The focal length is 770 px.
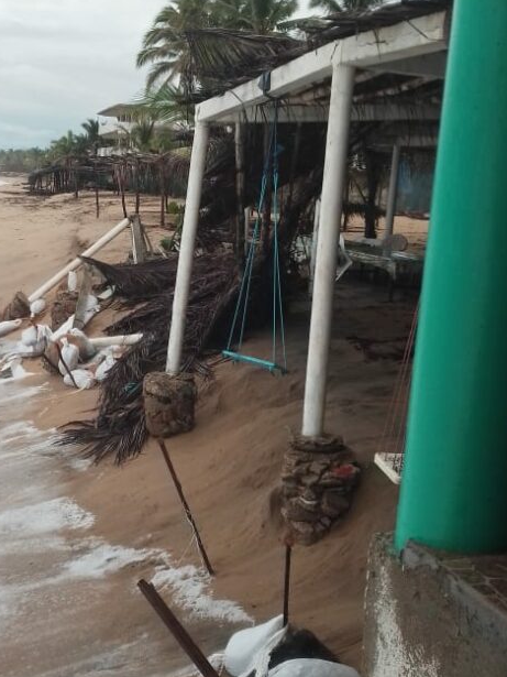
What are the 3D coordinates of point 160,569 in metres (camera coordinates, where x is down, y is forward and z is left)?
(1.64, 5.51, 0.67)

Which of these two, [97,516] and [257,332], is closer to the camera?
[97,516]

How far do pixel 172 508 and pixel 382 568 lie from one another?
4.04 meters

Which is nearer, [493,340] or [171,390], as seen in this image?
[493,340]

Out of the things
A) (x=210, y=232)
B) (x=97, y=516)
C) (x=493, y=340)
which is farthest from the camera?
(x=210, y=232)

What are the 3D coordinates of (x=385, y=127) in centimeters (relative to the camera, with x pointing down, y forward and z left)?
(-269, 986, -167)

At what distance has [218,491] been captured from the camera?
6.27 meters

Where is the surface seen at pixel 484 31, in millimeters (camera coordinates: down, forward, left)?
(-827, 2098, -620)

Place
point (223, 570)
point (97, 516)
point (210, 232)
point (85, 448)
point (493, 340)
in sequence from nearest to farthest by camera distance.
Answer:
point (493, 340)
point (223, 570)
point (97, 516)
point (85, 448)
point (210, 232)

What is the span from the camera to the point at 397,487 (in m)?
5.13

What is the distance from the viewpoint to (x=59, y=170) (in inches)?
1248

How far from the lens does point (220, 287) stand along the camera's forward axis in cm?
882

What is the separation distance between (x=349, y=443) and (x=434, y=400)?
355cm

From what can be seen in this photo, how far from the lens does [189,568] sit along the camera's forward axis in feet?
17.9

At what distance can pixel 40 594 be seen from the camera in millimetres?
5301

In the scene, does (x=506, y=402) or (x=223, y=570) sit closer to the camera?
(x=506, y=402)

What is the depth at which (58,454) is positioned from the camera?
7.81 metres

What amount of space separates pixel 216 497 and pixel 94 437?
216cm

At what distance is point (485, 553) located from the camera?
7.61 feet

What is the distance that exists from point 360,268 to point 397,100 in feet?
20.0

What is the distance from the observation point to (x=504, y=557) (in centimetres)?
230

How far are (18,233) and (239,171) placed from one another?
61.8ft

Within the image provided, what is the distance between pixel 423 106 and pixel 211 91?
192 centimetres
